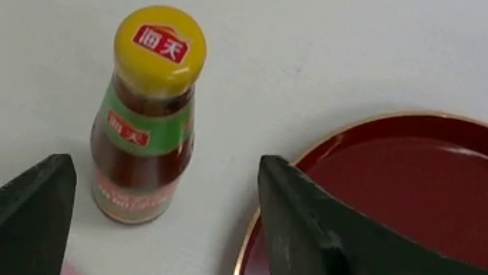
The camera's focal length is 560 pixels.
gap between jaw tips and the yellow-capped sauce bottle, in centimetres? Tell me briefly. The yellow-capped sauce bottle lies roughly 7.4 centimetres from the fingertips.
